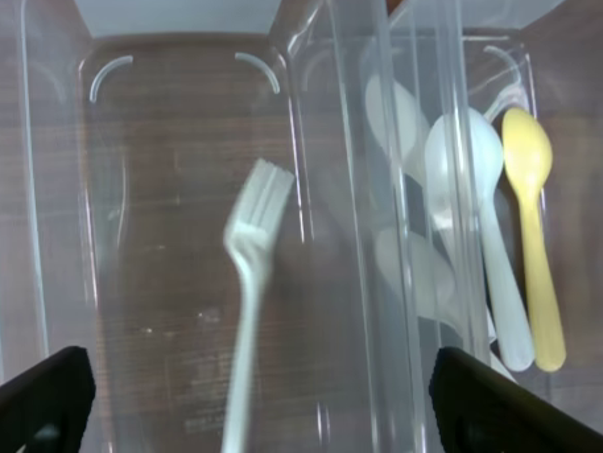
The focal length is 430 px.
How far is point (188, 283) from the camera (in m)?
0.228
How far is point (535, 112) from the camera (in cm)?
26.8
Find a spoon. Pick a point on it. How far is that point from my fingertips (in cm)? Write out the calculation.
Where the fingertips would meet: at (261, 368), depth ≈ 9.5 cm
Spoon: at (527, 149), depth ≈ 25.3 cm
Forward = object depth − fingertip depth = 25.3 − 9.5 = 15.8 cm
Right of the fingertips ≈ 15.7 cm
Down from the fingertips ≈ -7.3 cm
Distance = √(forward² + right² + down²) = √(15.8² + 15.7² + (-7.3)²) = 23.4 cm
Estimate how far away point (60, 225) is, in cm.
21.8
